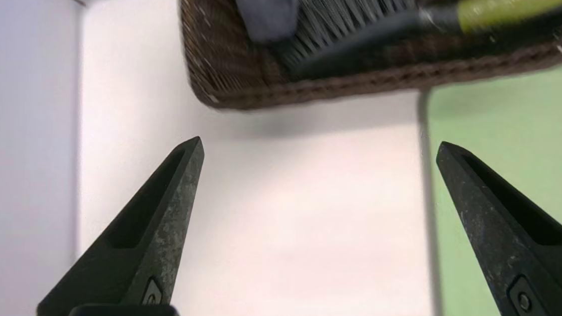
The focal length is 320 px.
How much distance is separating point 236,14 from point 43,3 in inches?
10.25

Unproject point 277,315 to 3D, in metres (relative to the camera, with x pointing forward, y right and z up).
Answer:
(0.341, -0.004, -0.167)

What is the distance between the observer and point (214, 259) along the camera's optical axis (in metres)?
0.367

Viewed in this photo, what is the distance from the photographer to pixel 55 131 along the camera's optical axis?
0.411 m

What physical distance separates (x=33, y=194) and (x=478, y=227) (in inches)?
17.61

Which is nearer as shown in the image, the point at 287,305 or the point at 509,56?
the point at 509,56

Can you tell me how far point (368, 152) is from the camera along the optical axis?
1.083ft

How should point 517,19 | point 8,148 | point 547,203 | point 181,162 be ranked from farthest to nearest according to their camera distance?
point 8,148, point 547,203, point 517,19, point 181,162

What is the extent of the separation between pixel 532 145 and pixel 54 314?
358mm

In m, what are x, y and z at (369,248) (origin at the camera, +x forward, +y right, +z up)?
(0.321, 0.089, -0.091)

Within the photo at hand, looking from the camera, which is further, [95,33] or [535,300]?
[95,33]

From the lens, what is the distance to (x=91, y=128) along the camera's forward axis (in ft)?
1.436

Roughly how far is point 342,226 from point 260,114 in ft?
0.501

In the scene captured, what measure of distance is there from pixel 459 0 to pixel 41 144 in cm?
49.0

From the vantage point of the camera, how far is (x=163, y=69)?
1.357 ft

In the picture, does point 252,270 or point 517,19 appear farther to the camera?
point 252,270

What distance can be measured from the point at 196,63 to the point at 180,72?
0.139 m

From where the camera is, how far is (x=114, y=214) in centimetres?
41.4

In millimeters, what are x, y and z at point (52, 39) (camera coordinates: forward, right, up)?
(419, -289, 150)

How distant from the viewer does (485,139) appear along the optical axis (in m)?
0.299

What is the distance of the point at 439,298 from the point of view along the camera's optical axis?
29.8cm

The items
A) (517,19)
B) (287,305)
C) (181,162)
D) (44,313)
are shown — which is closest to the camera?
(44,313)

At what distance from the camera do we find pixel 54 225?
398mm
